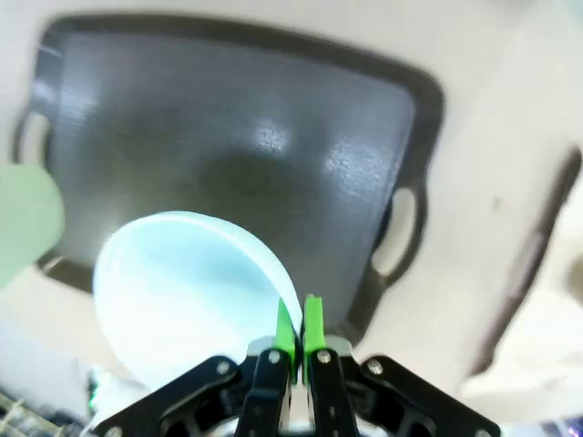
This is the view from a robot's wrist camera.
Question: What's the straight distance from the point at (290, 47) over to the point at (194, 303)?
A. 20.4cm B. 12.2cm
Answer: A

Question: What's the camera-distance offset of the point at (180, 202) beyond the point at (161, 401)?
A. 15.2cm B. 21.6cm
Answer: B

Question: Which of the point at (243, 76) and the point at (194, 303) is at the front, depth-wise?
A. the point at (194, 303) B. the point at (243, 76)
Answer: A

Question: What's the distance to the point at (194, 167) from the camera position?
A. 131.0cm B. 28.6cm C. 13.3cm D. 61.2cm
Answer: B

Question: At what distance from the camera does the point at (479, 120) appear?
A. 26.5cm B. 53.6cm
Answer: A

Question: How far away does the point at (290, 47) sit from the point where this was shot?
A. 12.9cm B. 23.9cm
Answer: B

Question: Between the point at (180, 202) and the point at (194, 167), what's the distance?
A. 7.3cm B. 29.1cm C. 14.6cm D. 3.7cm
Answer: D

